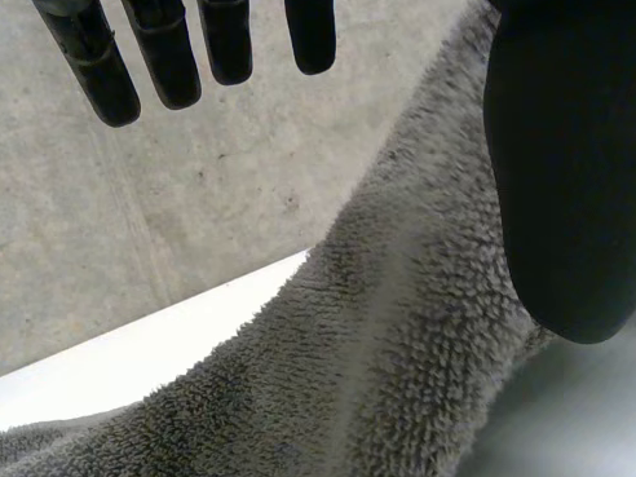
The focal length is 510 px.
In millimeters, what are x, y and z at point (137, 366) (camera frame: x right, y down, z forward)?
(-169, 120, 479)

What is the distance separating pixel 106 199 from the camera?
0.635 m

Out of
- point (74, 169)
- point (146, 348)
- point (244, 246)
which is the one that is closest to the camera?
point (146, 348)

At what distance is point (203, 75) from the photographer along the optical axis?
0.685 m

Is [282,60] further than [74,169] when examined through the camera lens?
Yes

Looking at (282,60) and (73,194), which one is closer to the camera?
(73,194)

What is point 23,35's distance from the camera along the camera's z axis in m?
0.591

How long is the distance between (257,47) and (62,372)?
49.0cm

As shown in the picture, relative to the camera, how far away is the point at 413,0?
32.85 inches

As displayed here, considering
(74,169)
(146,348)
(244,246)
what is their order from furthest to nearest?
1. (244,246)
2. (74,169)
3. (146,348)

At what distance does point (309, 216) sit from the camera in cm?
75.7

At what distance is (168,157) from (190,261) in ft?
0.467

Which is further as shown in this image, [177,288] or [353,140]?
[353,140]

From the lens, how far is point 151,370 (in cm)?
45.4

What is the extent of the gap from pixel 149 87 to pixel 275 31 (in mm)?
205

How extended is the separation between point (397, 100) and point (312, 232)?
0.265 metres

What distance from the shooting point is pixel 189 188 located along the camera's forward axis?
2.229 feet

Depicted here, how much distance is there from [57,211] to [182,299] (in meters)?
0.190

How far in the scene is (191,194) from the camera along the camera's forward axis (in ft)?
2.235

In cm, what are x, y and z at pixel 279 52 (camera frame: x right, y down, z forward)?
(-5.6, -27.3, 73.3)

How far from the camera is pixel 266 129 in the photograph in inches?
28.58

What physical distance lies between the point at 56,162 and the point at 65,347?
8.85 inches

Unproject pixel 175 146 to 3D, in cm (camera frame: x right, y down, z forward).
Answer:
(-19.0, -12.3, 67.1)
